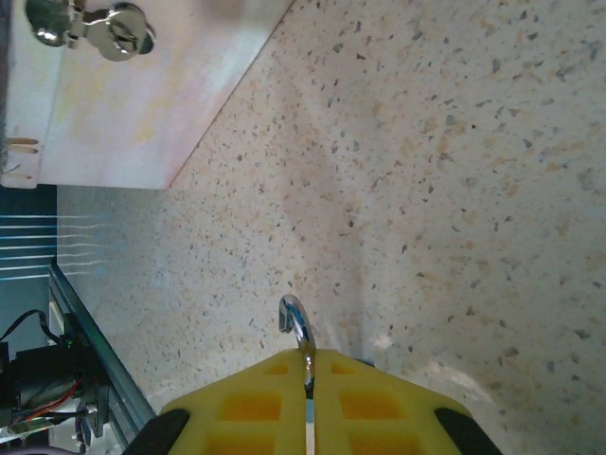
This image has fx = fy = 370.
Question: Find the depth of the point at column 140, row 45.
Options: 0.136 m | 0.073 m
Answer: 0.136 m

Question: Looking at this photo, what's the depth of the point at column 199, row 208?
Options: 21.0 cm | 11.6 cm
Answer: 21.0 cm

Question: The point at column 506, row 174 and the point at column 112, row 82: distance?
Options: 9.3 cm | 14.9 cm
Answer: 14.9 cm

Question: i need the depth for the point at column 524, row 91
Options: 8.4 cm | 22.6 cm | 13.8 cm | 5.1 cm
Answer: 8.4 cm

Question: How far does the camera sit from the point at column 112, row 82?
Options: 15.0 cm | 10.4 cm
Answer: 15.0 cm

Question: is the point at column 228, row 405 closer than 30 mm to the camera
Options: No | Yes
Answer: No

